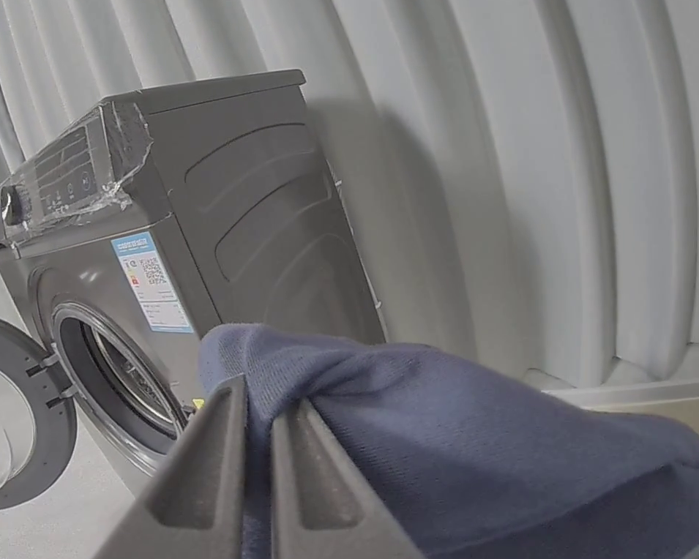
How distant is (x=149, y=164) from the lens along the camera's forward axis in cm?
30.0

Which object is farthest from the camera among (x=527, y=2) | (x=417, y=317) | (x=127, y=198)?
(x=417, y=317)

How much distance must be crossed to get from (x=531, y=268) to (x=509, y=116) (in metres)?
0.321

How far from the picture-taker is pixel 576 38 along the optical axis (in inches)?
21.84

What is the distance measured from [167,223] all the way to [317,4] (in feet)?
1.941

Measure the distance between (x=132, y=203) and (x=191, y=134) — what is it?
0.104m

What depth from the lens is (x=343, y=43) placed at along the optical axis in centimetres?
67.6

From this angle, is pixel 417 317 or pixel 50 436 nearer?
pixel 50 436

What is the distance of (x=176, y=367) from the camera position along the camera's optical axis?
15.78 inches

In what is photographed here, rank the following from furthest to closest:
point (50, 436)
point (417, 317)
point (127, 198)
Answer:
point (417, 317), point (50, 436), point (127, 198)

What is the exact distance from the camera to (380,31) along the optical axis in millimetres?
597

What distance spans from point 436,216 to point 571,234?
0.848ft

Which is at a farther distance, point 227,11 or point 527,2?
point 227,11

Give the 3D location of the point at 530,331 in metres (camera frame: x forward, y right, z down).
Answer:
(0.905, 0.424, 0.131)

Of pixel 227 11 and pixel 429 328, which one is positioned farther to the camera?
pixel 429 328

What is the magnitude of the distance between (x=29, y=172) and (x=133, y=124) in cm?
21.6

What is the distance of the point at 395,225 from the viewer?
834 millimetres

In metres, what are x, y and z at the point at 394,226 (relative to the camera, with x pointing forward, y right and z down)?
(0.834, 0.099, -0.112)

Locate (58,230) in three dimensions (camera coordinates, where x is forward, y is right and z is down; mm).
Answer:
(371, -347, -43)

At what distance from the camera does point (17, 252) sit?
461 millimetres

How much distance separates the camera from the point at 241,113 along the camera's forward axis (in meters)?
0.427

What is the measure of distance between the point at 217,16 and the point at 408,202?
23.43 inches

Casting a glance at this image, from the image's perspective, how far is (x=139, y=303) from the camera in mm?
367
